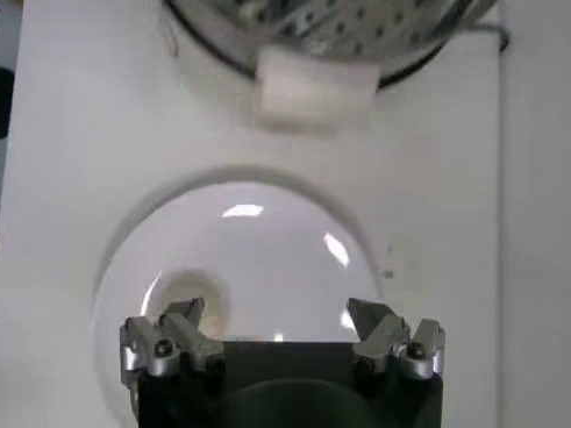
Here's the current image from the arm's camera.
| real distance the plate seen at (266, 262) to pixel (134, 65) (centimeters) | 27.2 |
| real distance pixel (197, 172) to pixel (7, 63) (centimeters) | 79.0 |
| real distance pixel (377, 169) to pixel (94, 287) (centimeters) | 35.5 |
| real distance pixel (68, 208) to pixel (180, 178) (centimeters) | 12.7 |
| depth order pixel (7, 63) vs pixel (180, 178) - farther | pixel (7, 63) |
